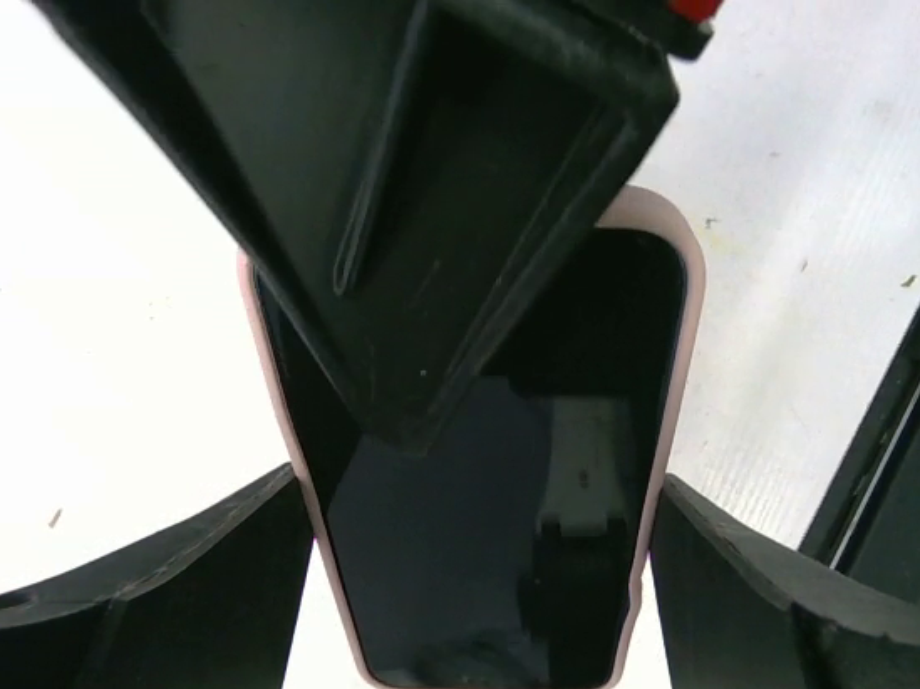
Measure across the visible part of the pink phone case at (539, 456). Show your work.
Actual span ≈ 7.8 cm
Edge pixels: (310, 512), (673, 425)
Span in the image = sqrt((673 - 310)^2 + (512 - 425)^2) = 373 px
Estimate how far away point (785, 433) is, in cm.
31.5
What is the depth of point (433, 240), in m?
0.088
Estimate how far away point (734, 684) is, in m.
0.091
